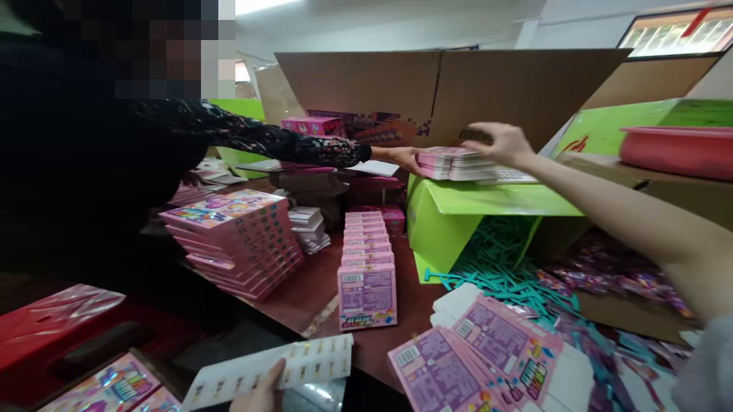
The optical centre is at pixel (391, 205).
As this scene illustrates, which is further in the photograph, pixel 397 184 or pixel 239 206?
pixel 397 184

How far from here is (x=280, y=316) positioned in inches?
18.43

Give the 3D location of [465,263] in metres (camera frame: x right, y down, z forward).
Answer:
(0.255, 0.266, 0.625)

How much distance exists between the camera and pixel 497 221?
27.02 inches

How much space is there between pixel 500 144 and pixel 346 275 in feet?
1.520

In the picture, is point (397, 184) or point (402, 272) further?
point (397, 184)

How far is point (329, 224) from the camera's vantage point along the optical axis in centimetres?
73.6

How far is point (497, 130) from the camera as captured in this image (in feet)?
1.033

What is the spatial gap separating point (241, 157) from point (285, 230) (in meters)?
1.202

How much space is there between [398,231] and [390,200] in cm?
20.7

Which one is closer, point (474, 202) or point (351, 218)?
point (474, 202)

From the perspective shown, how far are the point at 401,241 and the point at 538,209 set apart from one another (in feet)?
1.589

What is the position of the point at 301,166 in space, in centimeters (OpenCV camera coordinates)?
(-28.0, -15.7, 56.6)

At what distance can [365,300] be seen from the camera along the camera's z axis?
1.383 feet

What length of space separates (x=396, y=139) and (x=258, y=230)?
2.290 feet

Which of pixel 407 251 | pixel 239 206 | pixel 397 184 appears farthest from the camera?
pixel 397 184

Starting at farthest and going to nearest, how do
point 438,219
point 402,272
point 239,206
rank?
point 402,272, point 438,219, point 239,206

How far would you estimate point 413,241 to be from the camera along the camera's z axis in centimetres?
65.6

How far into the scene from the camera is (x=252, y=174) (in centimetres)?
144.1

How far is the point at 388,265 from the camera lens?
1.451 feet

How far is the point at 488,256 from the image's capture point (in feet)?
2.106

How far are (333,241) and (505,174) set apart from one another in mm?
695

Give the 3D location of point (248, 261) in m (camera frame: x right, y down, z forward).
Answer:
(-0.348, 0.182, 0.444)
